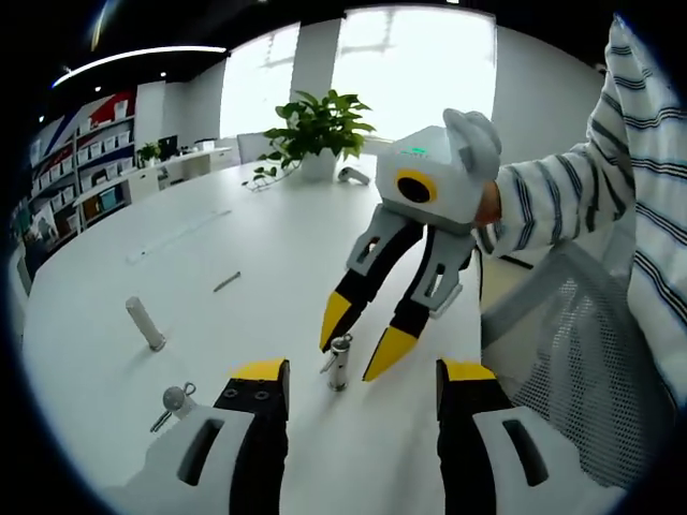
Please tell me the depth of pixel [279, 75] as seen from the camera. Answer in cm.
226.0 cm
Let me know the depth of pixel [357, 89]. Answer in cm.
199.4 cm
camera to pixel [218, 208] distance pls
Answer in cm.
50.7 cm
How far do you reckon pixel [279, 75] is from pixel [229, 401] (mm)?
3631 mm
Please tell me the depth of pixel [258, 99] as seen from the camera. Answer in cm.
256.8 cm
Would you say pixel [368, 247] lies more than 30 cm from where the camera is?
no
